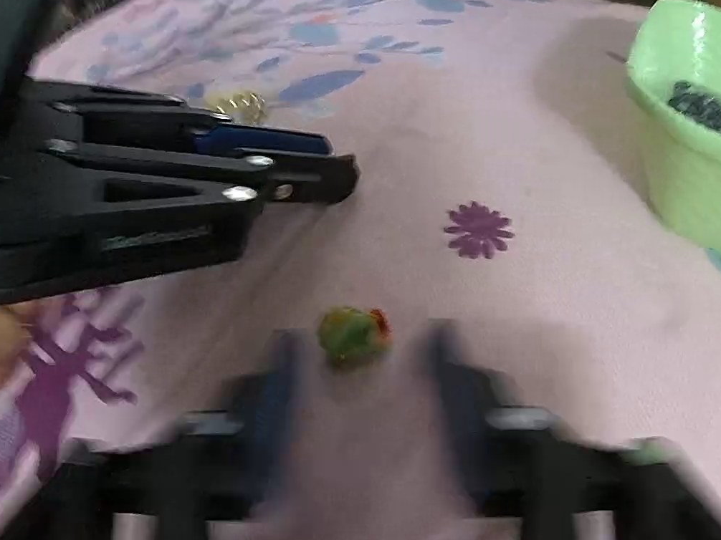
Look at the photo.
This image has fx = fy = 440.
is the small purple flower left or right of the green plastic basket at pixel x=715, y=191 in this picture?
left

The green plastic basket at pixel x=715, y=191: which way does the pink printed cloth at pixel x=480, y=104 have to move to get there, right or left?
right

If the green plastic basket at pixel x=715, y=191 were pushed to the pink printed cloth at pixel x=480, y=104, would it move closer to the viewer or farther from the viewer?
farther

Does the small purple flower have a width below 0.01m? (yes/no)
no

